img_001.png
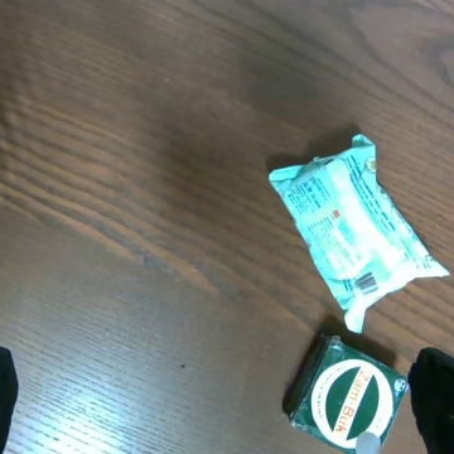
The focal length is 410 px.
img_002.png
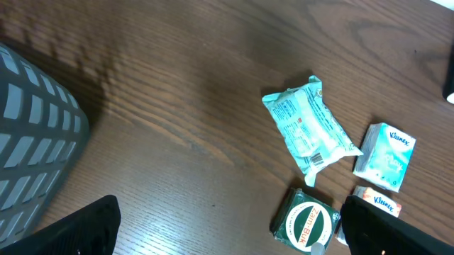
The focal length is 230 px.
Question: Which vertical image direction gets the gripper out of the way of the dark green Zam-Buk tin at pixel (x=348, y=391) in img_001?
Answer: up

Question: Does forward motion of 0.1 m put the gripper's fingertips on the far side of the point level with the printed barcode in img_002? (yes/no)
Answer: no

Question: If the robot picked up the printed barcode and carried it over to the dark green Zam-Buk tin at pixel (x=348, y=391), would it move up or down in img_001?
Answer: down

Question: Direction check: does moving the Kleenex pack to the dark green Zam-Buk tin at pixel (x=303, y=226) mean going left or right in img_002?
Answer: left

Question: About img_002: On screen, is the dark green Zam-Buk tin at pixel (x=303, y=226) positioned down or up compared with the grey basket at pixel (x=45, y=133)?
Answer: down

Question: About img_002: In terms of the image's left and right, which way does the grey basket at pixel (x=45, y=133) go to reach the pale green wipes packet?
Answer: right

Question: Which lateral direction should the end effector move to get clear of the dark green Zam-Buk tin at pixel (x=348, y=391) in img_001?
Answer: left

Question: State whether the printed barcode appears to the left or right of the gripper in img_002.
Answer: right

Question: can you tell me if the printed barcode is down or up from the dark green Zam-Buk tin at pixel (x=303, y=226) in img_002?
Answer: up

